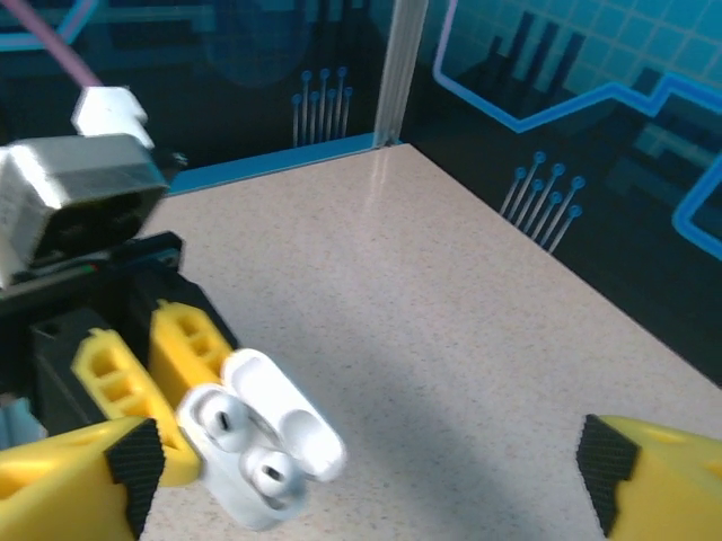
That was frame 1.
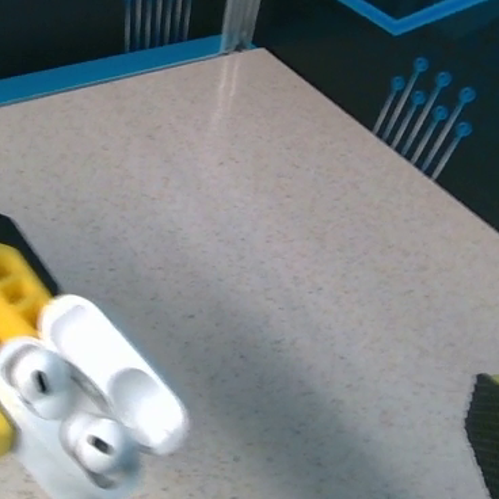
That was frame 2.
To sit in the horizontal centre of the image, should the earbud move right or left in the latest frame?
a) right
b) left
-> a
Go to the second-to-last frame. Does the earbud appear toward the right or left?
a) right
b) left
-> b
